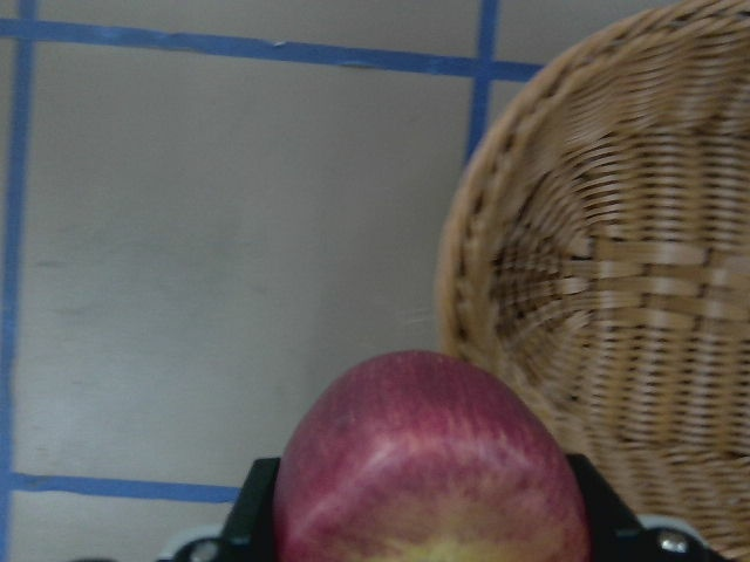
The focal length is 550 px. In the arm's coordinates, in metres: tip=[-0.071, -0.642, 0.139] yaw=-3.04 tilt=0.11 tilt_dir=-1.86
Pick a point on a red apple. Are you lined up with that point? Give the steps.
Red apple: at (417, 461)
Where the gripper would land: (417, 477)
Offset right in the picture ~ -0.003 m
Offset up in the picture ~ 0.017 m
Picture right, in the arm's axes = (cos(yaw), sin(yaw)) = (cos(-3.04), sin(-3.04)) = (-0.995, -0.101)
Picture up, in the arm's axes = (-sin(yaw), cos(yaw)) = (0.101, -0.995)
Move = offset right * picture right + offset up * picture up = -0.003 * (-0.995, -0.101) + 0.017 * (0.101, -0.995) = (0.005, -0.017) m
Target = tip + move = (-0.071, -0.642) + (0.005, -0.017) = (-0.066, -0.659) m
Length of the move = sqrt(0.005**2 + (-0.017)**2) = 0.018 m
Lined up (within 0.02 m)? 0.018 < 0.02, so yes
